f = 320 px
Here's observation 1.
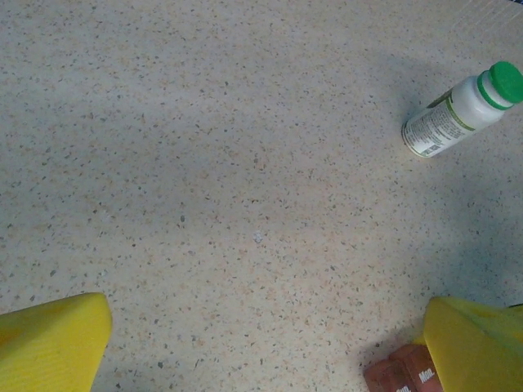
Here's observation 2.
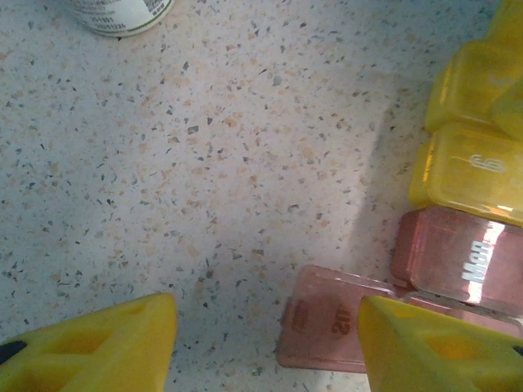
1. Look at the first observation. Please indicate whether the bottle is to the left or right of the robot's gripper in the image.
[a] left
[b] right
[b]
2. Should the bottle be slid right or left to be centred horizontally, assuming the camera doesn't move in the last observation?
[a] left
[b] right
[b]
